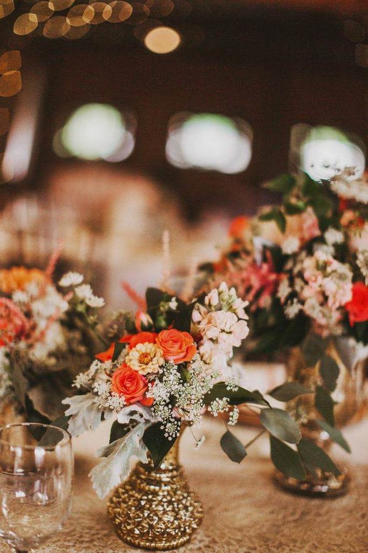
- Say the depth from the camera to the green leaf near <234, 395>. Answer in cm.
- About 87.9 centimetres.
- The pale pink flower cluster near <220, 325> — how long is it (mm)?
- About 92 millimetres.
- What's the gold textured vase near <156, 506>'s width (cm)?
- About 9.6 centimetres.
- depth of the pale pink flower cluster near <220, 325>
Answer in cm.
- About 86.4 centimetres.
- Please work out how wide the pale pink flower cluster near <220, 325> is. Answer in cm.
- About 6.0 centimetres.
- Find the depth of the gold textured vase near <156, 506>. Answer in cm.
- About 88.3 centimetres.
